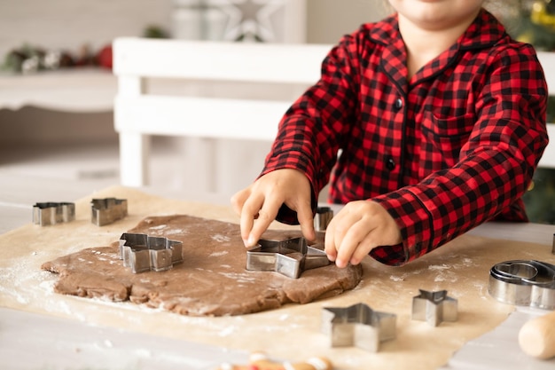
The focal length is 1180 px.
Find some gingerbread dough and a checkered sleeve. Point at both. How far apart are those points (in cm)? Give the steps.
Gingerbread dough: pixel (196, 273), depth: about 106.8 cm
Checkered sleeve: pixel (479, 161), depth: about 116.5 cm
Gap across the image: about 29.2 cm
Depth gap = 116.5 - 106.8 = 9.7 cm
Total distance = sqrt(gap across the image^2 + depth gap^2) = sqrt(29.2^2 + 9.7^2) = 30.8 cm
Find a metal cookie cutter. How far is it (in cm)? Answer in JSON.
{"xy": [285, 256], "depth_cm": 107.0}
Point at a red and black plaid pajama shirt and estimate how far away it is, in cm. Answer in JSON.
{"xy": [422, 133], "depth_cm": 136.5}
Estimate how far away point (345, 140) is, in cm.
143.4
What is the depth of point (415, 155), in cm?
138.4
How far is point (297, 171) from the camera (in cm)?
121.3
